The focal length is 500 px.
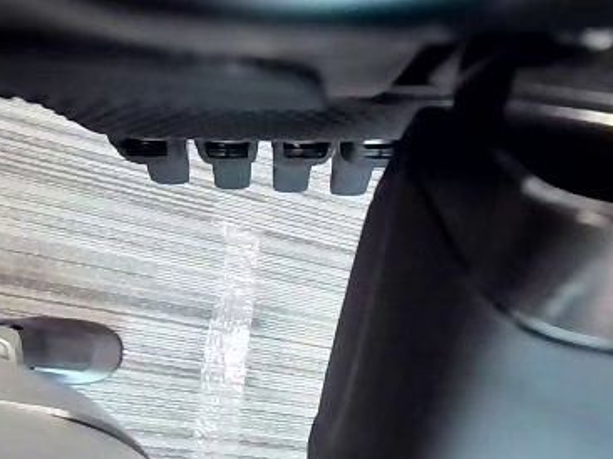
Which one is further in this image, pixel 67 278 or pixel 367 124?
pixel 67 278

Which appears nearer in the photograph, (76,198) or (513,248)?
(513,248)

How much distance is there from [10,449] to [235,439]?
1.506 feet

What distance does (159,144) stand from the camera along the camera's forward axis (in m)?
0.101

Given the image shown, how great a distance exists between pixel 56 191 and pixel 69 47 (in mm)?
512

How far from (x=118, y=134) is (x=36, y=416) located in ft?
0.370

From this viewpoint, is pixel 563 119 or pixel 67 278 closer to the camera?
pixel 563 119

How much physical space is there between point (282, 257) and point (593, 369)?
1.799ft

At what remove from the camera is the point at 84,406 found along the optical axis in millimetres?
186

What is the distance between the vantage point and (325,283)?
24.02 inches

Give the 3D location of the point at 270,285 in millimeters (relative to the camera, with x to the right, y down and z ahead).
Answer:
(-43, 65, 584)

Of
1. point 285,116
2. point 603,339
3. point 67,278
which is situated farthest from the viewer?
point 67,278

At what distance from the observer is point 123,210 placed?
53.0cm

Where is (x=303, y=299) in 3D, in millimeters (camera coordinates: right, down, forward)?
(-4, 82, 598)

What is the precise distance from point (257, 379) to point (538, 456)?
54.9 centimetres

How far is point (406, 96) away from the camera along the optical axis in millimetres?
60

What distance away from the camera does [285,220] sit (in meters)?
0.597

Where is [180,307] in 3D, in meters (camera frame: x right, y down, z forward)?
(-0.141, 0.086, 0.545)

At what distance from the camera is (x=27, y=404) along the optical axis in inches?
6.10

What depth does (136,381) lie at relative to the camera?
0.522 metres

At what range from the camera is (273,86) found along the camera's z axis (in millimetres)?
61

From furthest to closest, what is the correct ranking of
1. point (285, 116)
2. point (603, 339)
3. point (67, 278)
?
point (67, 278), point (285, 116), point (603, 339)
